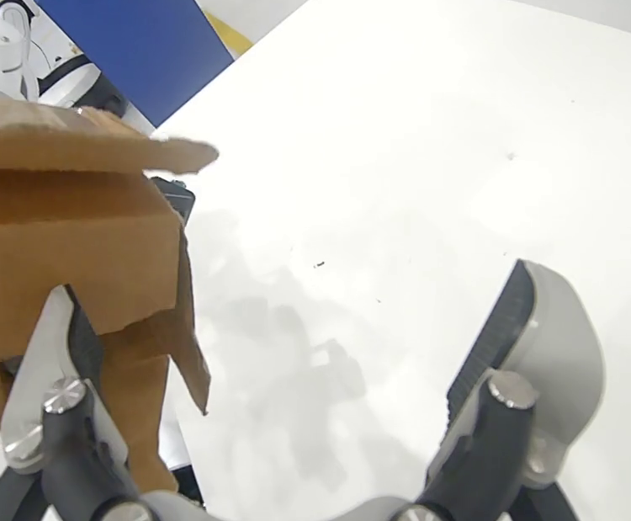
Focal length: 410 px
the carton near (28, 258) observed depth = 0.104 meters
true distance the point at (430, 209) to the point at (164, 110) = 1.536 meters
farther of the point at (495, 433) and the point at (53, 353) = The point at (53, 353)
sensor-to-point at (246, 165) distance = 0.549 meters
